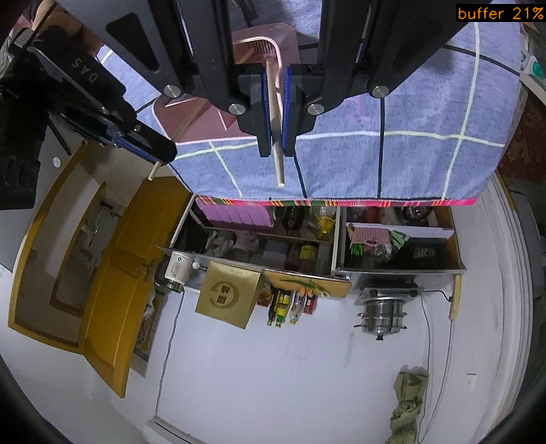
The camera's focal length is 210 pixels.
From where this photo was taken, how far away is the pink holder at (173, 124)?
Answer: 0.2 meters
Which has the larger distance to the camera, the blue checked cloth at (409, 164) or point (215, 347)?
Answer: point (215, 347)
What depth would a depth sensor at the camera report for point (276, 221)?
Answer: 1.5 meters
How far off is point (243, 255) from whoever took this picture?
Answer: 1.5 meters
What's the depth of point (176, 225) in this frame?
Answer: 1.4 meters
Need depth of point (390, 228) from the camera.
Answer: 1.0 meters
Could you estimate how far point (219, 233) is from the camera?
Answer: 1.6 meters
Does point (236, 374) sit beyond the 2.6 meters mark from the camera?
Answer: no
